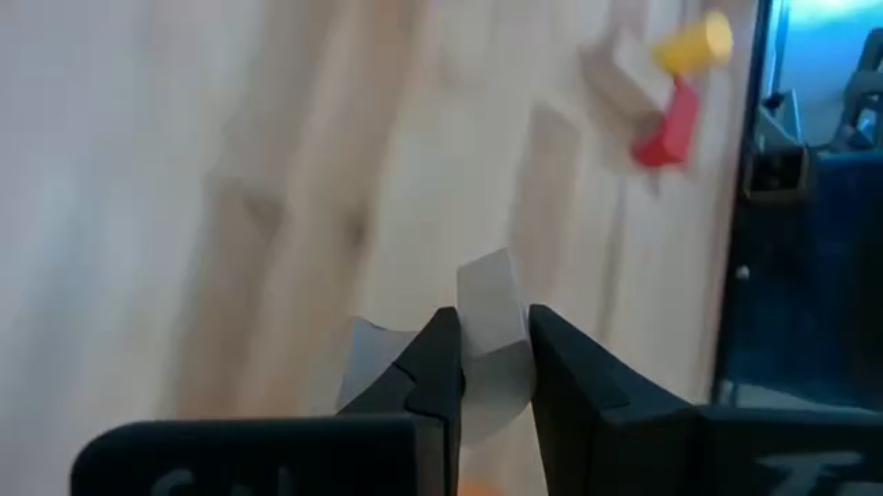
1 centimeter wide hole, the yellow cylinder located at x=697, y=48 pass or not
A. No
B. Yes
A.
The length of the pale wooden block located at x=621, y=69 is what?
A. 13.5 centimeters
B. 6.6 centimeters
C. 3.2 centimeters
B.
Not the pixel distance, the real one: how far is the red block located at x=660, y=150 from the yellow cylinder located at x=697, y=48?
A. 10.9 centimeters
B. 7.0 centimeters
B.
